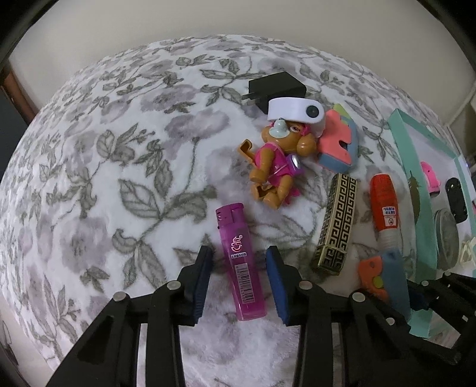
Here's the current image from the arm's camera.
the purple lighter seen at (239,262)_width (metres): 0.017
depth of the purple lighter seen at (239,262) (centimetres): 11.5
